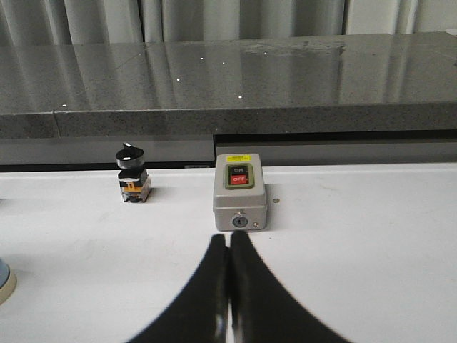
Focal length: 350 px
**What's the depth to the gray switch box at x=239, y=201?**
Approximately 37.8 cm.

